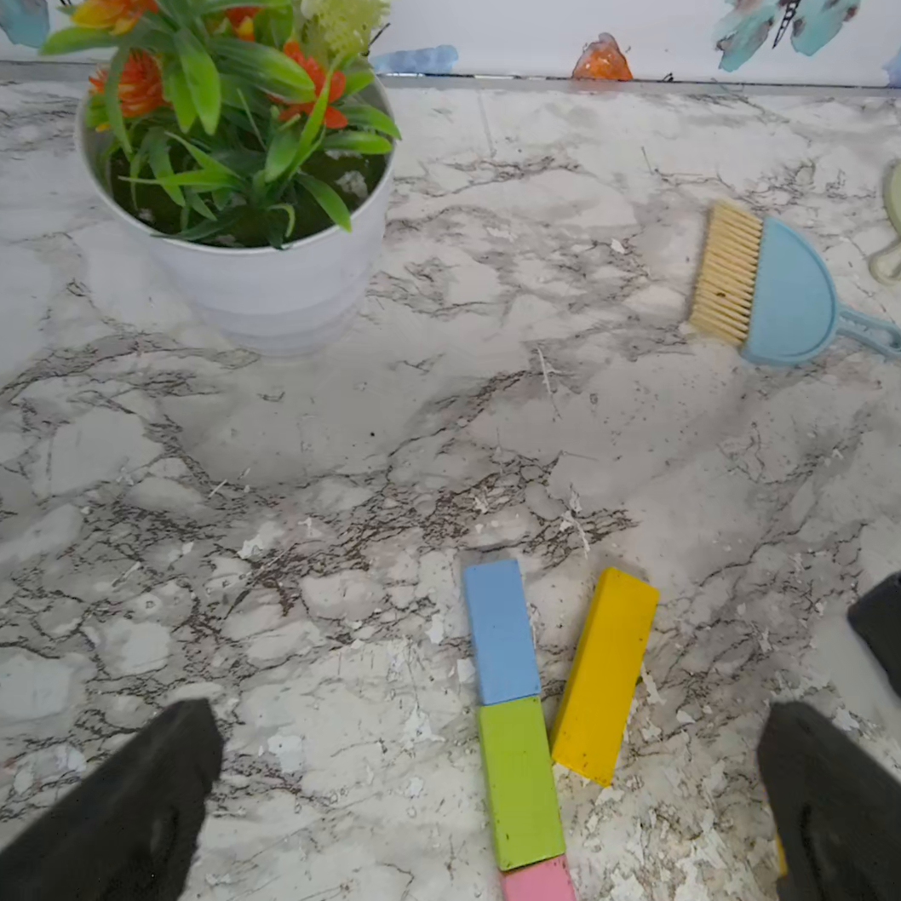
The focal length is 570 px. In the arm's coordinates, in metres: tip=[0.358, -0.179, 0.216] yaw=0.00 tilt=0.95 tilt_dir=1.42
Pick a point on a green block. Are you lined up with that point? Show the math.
Green block: at (525, 813)
Where the gripper would land if it went straight down: (402, 713)
Error right in the image: about 0.054 m
Error up in the image: about -0.037 m
Image right, in the arm's axes = (cos(yaw), sin(yaw)) = (cos(0.00), sin(0.00)) = (1.000, 0.000)
Image up, in the arm's axes = (-sin(yaw), cos(yaw)) = (0.000, 1.000)
Move = error right * image right + error up * image up = 0.054 * (1.000, 0.000) + (-0.037) * (0.000, 1.000) = (0.054, -0.037) m
Goal = tip + move = (0.358, -0.179) + (0.054, -0.037) = (0.412, -0.216) m
Length of the move = sqrt(0.054^2 + (-0.037)^2) = 0.065 m
Lined up (within 0.02 m)? 0.065 >= 0.02, so no
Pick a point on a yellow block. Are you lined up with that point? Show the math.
Yellow block: at (599, 697)
Where the gripper would land if it went straight down: (402, 713)
Error right in the image: about 0.092 m
Error up in the image: about 0.006 m
Image right, in the arm's axes = (cos(yaw), sin(yaw)) = (cos(0.00), sin(0.00)) = (1.000, 0.000)
Image up, in the arm's axes = (-sin(yaw), cos(yaw)) = (0.000, 1.000)
Move = error right * image right + error up * image up = 0.092 * (1.000, 0.000) + 0.006 * (0.000, 1.000) = (0.092, 0.006) m
Goal = tip + move = (0.358, -0.179) + (0.092, 0.006) = (0.450, -0.173) m
Length of the move = sqrt(0.092^2 + 0.006^2) = 0.092 m
Lined up (within 0.02 m)? 0.092 >= 0.02, so no
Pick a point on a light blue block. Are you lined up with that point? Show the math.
Light blue block: at (502, 636)
Where the gripper would land if it went straight down: (402, 713)
Error right in the image: about 0.045 m
Error up in the image: about 0.031 m
Image right, in the arm's axes = (cos(yaw), sin(yaw)) = (cos(0.00), sin(0.00)) = (1.000, 0.000)
Image up, in the arm's axes = (-sin(yaw), cos(yaw)) = (0.000, 1.000)
Move = error right * image right + error up * image up = 0.045 * (1.000, 0.000) + 0.031 * (0.000, 1.000) = (0.045, 0.031) m
Goal = tip + move = (0.358, -0.179) + (0.045, 0.031) = (0.403, -0.148) m
Length of the move = sqrt(0.045^2 + 0.031^2) = 0.055 m
Lined up (within 0.02 m)? 0.055 >= 0.02, so no
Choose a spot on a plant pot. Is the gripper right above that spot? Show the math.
Plant pot: at (281, 299)
Where the gripper would land if it went straight down: (402, 713)
Error right in the image: about -0.068 m
Error up in the image: about 0.153 m
Image right, in the arm's axes = (cos(yaw), sin(yaw)) = (cos(0.00), sin(0.00)) = (1.000, 0.000)
Image up, in the arm's axes = (-sin(yaw), cos(yaw)) = (0.000, 1.000)
Move = error right * image right + error up * image up = -0.068 * (1.000, 0.000) + 0.153 * (0.000, 1.000) = (-0.068, 0.153) m
Goal = tip + move = (0.358, -0.179) + (-0.068, 0.153) = (0.290, -0.026) m
Length of the move = sqrt((-0.068)^2 + 0.153^2) = 0.167 m
Lined up (within 0.02 m)? 0.167 >= 0.02, so no
